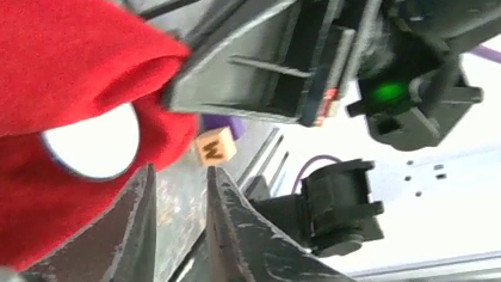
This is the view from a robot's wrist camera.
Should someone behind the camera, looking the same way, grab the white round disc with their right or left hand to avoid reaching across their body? left
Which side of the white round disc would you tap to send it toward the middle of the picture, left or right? left
